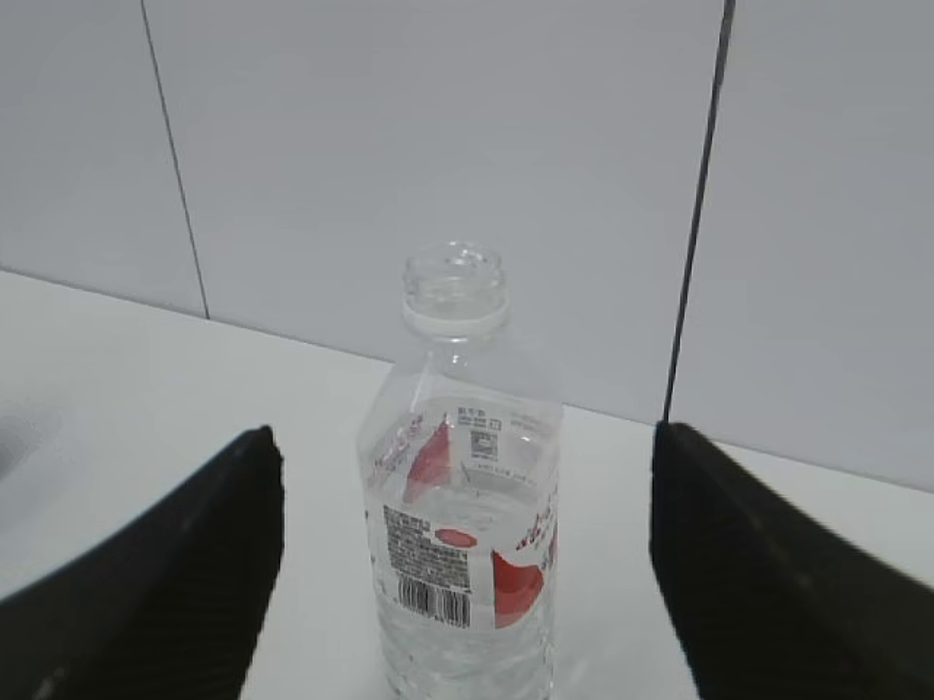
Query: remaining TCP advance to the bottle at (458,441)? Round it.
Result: 3 inches.
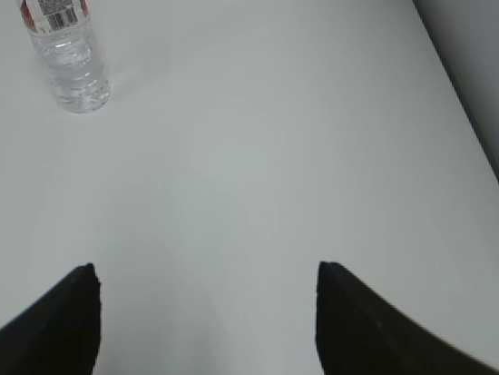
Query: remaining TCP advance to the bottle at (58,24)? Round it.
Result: 14 inches.
